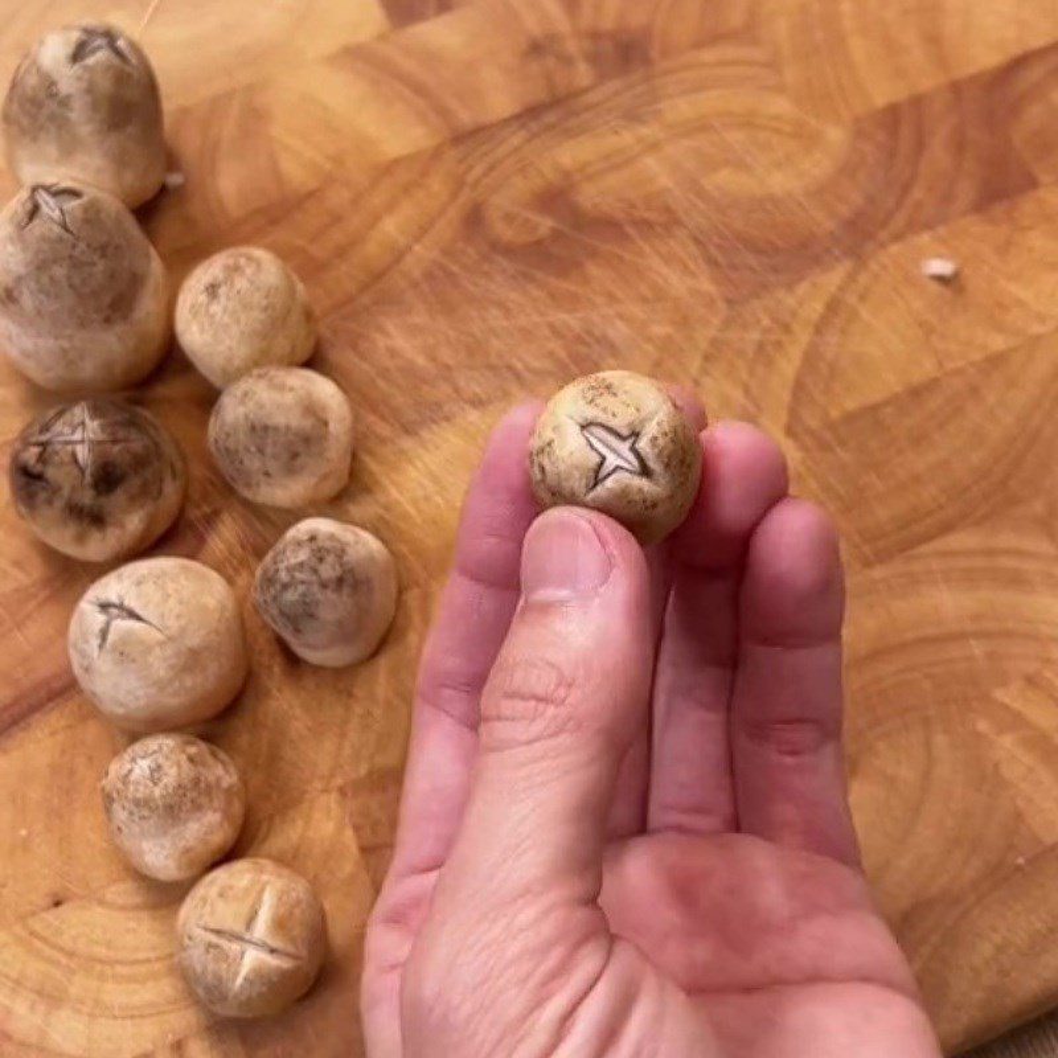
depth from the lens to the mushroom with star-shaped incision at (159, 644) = 39.1 cm
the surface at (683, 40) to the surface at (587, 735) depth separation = 15.3 cm
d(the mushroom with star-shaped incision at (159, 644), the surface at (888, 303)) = 16.3 cm
